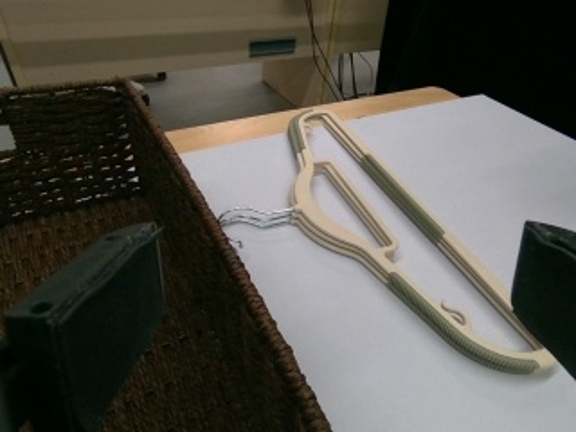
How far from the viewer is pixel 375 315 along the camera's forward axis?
1.004ft

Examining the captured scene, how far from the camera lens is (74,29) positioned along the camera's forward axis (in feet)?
4.035

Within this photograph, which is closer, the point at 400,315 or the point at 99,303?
the point at 99,303

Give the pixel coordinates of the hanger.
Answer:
(339, 236)

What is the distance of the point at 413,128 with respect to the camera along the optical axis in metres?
0.570

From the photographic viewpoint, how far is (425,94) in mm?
734

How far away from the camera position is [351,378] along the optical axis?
26.3 cm

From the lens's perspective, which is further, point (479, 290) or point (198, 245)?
point (479, 290)

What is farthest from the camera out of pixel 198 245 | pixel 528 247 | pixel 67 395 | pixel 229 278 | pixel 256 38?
pixel 256 38

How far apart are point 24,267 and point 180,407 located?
0.582ft

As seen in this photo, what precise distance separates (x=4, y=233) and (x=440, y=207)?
41.9 cm

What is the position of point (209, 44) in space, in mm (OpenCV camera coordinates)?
(-292, -643, 1463)

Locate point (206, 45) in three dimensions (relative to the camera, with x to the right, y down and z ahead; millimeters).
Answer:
(-306, -637, 1465)

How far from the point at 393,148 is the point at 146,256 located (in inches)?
18.82

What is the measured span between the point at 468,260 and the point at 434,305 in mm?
74

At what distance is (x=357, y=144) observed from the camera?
0.495 m

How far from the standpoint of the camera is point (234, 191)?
418 millimetres

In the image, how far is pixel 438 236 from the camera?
0.374 m
